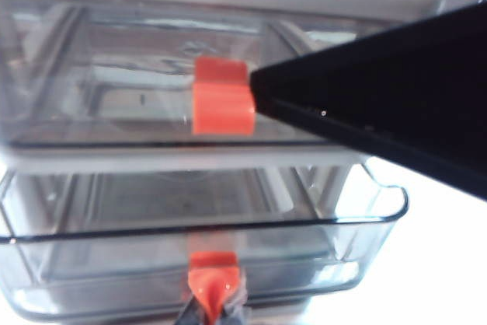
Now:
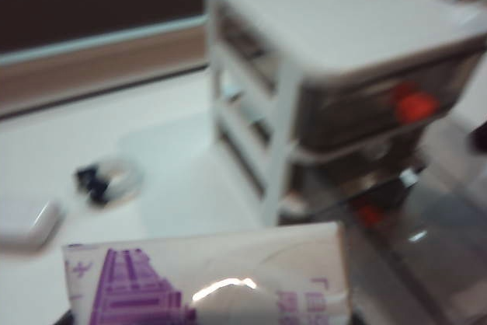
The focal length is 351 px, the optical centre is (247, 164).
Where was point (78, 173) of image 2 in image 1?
out of view
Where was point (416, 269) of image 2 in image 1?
out of view
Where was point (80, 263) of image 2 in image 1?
out of view
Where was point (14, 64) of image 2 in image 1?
out of view
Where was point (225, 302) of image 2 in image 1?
out of view
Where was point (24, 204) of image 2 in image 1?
out of view
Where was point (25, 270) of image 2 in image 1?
out of view
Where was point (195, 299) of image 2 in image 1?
out of view
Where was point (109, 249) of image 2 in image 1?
out of view
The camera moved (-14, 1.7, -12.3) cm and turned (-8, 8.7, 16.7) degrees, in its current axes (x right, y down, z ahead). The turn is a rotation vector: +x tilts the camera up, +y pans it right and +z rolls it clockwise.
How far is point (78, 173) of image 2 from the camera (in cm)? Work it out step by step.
In image 1: out of view, so can't triangulate
Estimated depth: about 31.3 cm
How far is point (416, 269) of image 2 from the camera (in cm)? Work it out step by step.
In image 1: out of view, so can't triangulate
Estimated depth: about 27.4 cm
